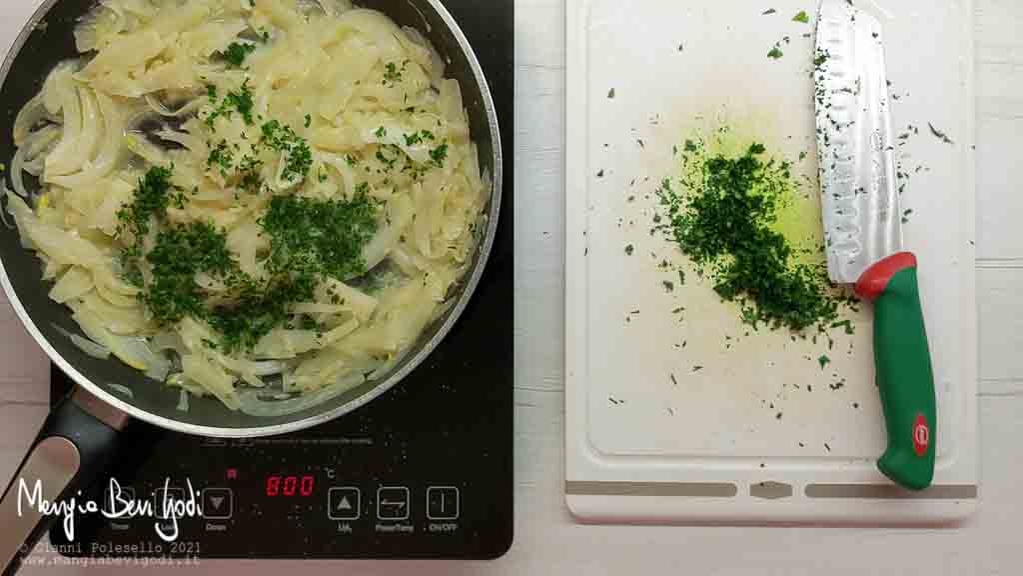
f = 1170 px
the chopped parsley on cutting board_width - 7.8 cm.
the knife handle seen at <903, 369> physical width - 3.1 cm.
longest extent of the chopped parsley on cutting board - 13.6 cm.
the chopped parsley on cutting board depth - 69.5 cm.
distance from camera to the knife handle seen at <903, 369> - 67.2 cm.
